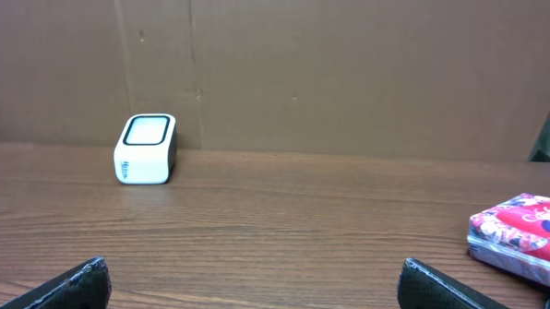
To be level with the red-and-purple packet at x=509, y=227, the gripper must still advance 19.0 centimeters.
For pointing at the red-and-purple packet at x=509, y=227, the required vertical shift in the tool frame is down.
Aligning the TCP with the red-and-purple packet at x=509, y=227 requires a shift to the right.
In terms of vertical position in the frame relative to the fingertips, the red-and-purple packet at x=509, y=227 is further up.
